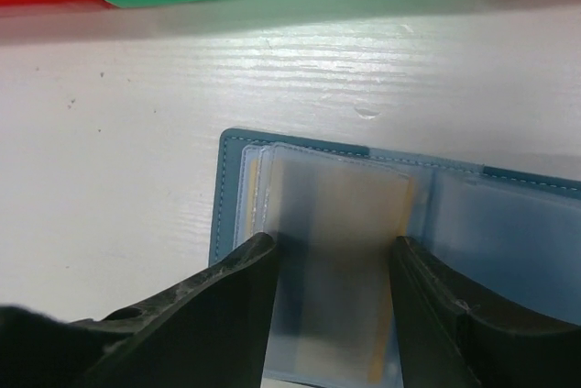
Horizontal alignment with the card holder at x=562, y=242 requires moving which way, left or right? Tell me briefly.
With the gripper as reference, the card holder at x=562, y=242 sits to the right.
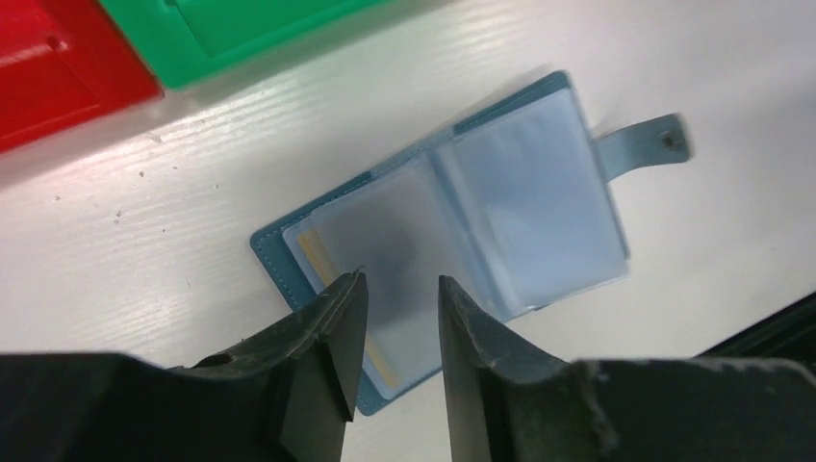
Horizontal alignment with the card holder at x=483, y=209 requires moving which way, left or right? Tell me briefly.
With the gripper as reference, the card holder at x=483, y=209 sits to the right.
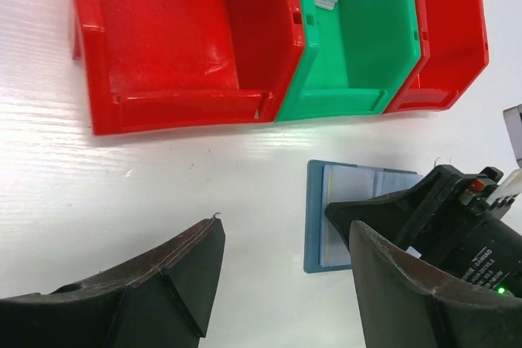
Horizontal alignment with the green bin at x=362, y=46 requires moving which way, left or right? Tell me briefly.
With the gripper as reference, the green bin at x=362, y=46 sits to the right.
